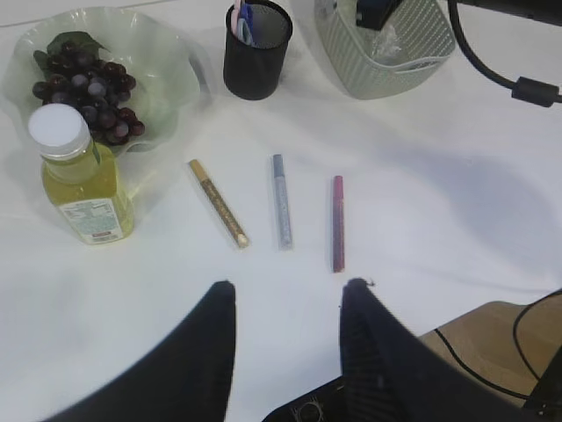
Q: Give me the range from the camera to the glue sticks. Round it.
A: 54 cm.
